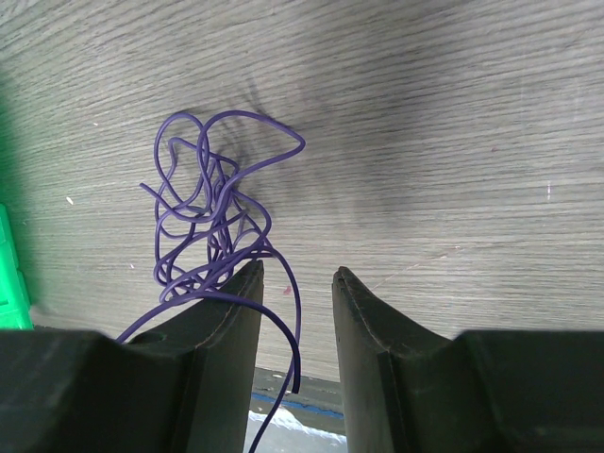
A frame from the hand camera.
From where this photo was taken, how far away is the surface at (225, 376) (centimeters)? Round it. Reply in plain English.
It's about 8 centimetres away.

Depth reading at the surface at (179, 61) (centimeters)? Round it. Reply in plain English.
Somewhere near 14 centimetres.

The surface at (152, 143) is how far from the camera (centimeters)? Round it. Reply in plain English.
17 centimetres, roughly.

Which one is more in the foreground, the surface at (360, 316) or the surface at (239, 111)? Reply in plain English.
The surface at (360, 316).

